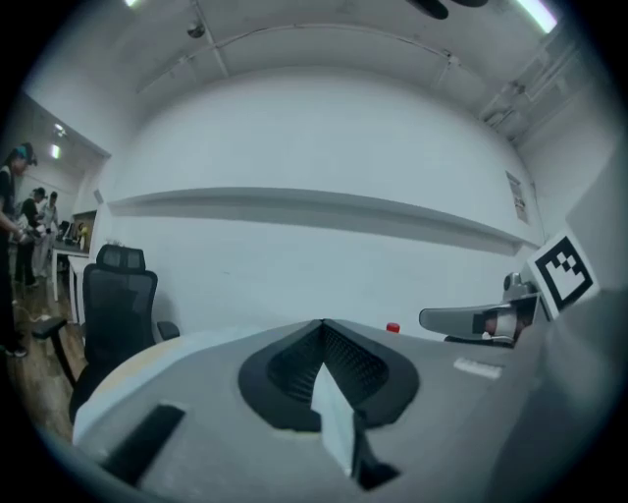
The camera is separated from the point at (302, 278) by 84.6 cm.
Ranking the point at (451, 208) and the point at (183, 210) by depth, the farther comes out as the point at (183, 210).
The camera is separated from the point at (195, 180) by 77.1 cm.
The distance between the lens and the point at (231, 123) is 82.0 cm.
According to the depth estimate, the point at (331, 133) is 78.4 cm from the camera.
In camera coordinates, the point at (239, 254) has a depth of 87.1 cm.
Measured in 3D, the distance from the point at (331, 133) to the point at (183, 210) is 122.1 cm.
